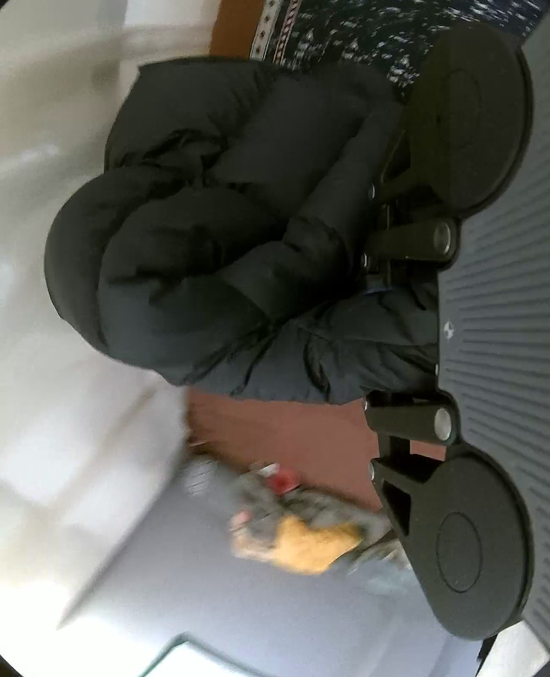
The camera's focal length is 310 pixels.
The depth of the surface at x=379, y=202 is 8 cm.
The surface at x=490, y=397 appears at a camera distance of 4 cm.
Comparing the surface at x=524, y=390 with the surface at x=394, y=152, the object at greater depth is the surface at x=394, y=152.
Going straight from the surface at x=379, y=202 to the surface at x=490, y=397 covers 6 cm.
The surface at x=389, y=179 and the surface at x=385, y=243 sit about 2 cm from each other.
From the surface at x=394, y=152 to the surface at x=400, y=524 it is 10 cm.
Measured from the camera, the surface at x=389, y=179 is 8 cm away.
